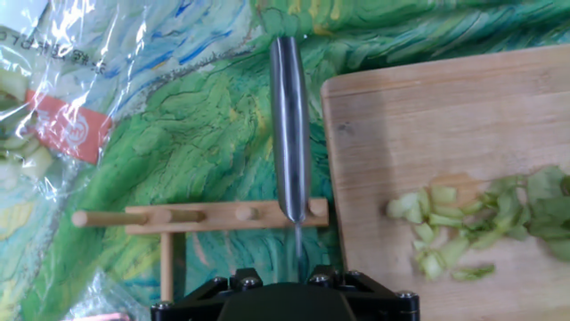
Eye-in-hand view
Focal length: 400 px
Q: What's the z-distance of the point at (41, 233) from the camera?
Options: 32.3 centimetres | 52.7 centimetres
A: 32.3 centimetres
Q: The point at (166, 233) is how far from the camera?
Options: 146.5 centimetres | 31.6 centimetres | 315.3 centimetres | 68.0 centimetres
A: 31.6 centimetres
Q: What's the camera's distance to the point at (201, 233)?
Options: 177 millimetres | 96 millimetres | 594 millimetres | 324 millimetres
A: 324 millimetres
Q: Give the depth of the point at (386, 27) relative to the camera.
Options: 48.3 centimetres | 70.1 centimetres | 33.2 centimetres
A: 33.2 centimetres
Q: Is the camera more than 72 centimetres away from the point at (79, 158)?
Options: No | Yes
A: No
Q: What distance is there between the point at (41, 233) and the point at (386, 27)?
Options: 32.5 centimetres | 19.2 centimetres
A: 32.5 centimetres
